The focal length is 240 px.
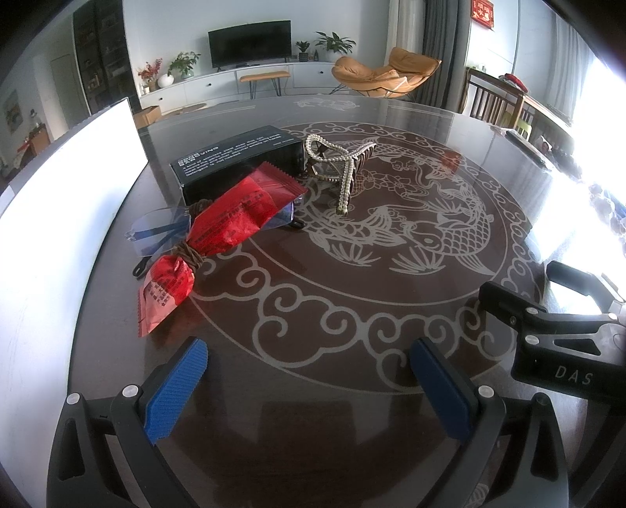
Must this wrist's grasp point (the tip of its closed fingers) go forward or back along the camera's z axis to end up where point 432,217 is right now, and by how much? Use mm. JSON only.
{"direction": "forward", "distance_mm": 39}

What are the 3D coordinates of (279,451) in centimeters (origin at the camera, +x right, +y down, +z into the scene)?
(-1.2, 7.8, 8.3)

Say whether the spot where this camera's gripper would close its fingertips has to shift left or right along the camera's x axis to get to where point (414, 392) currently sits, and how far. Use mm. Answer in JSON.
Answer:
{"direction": "right", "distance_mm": 52}

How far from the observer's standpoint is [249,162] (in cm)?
16.1

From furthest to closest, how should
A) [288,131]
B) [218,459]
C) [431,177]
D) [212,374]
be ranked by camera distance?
1. [288,131]
2. [431,177]
3. [212,374]
4. [218,459]

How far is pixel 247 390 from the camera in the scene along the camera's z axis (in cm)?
9.9

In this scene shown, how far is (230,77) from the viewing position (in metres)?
1.784

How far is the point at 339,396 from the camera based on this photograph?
9.8 centimetres

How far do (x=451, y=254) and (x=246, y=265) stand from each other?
0.138 m

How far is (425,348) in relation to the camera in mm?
94

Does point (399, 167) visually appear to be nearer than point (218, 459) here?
No

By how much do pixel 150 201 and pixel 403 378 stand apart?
0.796 ft

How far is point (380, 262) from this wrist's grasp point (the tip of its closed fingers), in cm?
6.2

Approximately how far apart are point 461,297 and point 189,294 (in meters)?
0.165

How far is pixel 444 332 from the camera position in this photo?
0.375 ft

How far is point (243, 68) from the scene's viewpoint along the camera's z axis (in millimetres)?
1723

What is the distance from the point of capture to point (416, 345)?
4.03 inches

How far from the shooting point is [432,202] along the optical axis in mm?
181

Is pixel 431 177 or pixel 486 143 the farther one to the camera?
pixel 486 143

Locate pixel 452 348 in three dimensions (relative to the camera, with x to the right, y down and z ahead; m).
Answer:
(0.079, 0.042, 0.108)

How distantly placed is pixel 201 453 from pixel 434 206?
0.231 metres

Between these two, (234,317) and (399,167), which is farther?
(399,167)

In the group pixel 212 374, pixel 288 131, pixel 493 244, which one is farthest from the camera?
pixel 288 131

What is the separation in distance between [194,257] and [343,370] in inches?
3.70

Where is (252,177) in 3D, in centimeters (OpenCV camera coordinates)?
(-3.1, -5.3, 12.8)

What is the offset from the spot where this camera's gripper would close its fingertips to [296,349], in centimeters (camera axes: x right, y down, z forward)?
(-0.5, 0.3, -1.9)

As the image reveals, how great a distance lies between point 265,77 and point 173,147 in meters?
2.220
